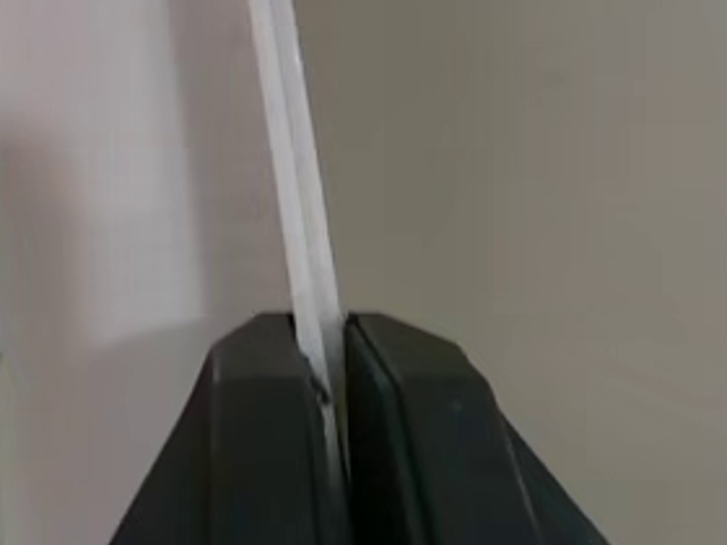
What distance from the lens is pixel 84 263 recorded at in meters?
0.119

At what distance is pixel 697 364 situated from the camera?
119mm

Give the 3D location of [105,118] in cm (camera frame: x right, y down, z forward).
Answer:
(-3.2, -1.9, 12.5)

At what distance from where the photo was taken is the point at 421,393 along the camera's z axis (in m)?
0.076

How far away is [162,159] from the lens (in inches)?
4.88

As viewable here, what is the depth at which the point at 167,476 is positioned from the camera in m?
0.069

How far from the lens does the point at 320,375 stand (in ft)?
0.283

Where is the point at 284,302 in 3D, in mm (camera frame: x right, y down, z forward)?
(-9, 3, 113)

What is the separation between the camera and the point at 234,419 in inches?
2.84

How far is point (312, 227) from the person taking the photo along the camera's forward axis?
104 mm

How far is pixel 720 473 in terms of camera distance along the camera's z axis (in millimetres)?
115

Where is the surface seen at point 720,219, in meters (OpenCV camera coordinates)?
(0.041, -0.006, 0.123)
